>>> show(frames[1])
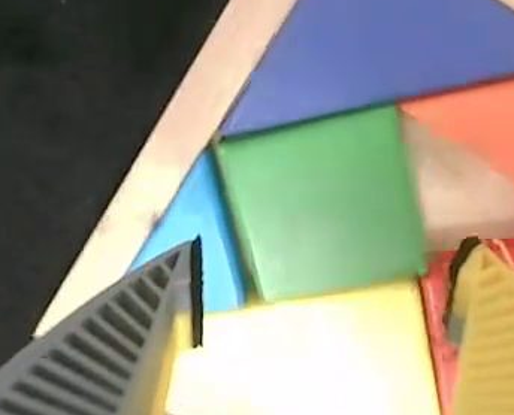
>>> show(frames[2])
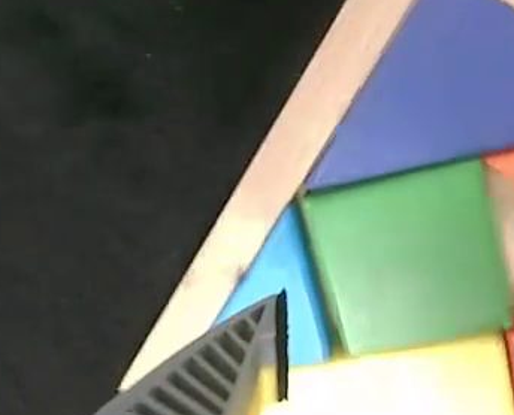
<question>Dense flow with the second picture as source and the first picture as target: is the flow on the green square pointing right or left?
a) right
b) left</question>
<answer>b</answer>
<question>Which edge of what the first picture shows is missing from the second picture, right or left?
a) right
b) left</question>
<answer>a</answer>
